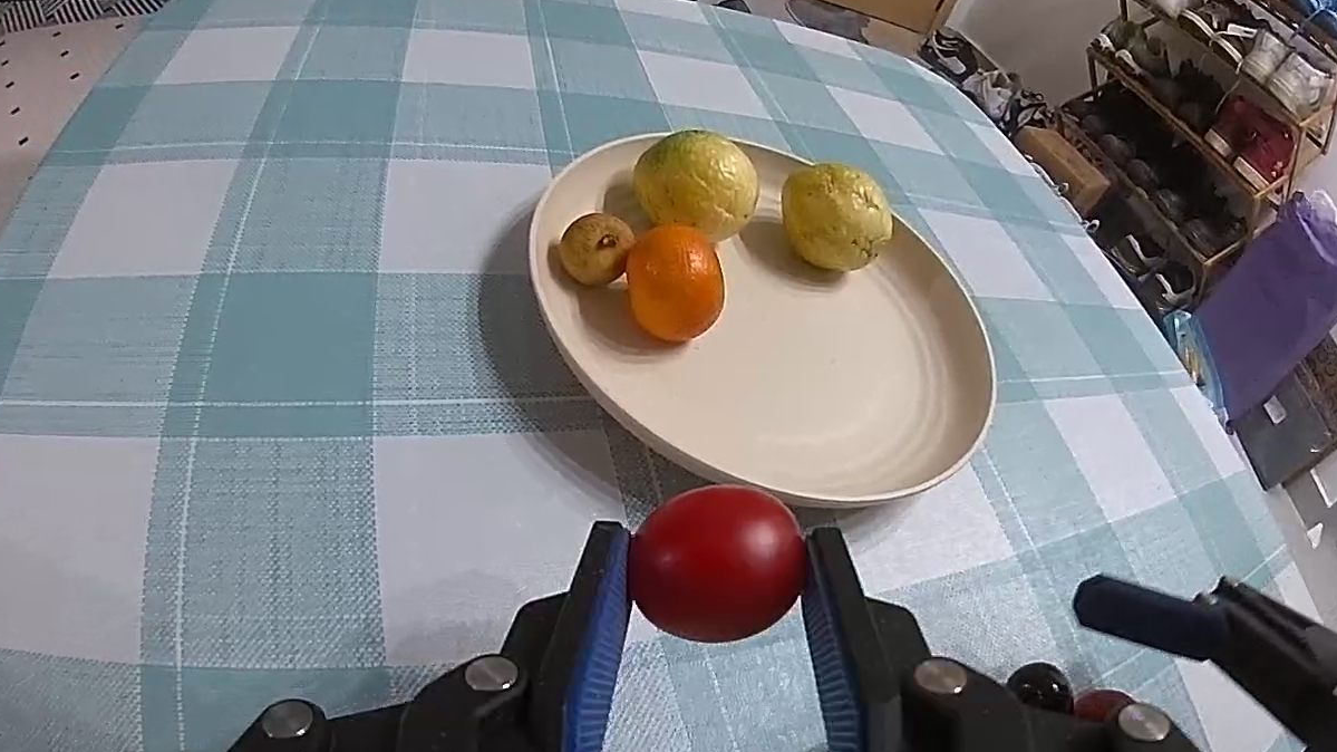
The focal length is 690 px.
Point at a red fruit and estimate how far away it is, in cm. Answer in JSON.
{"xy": [716, 578], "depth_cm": 12.1}
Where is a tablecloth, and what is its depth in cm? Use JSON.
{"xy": [212, 383], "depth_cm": 20.4}
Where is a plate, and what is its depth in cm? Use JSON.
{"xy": [825, 383], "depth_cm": 30.9}
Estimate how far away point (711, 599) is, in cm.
12.1
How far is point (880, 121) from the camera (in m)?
0.538
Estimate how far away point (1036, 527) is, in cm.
30.0
